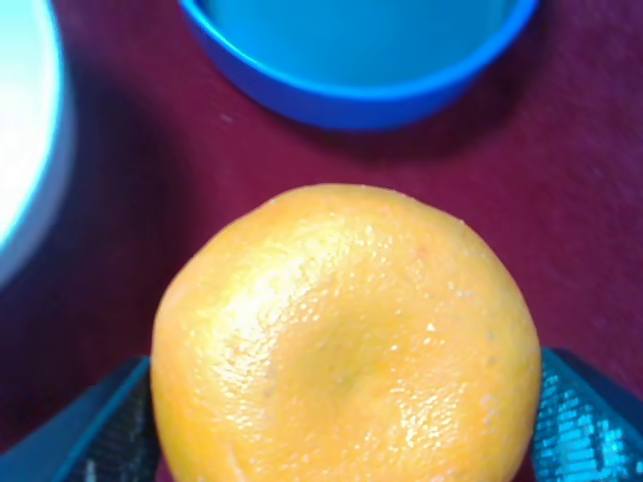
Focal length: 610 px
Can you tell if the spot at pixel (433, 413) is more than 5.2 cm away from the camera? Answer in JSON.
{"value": true}
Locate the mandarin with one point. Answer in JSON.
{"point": [347, 332]}
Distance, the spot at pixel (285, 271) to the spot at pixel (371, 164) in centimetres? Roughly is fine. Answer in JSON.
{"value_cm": 15}
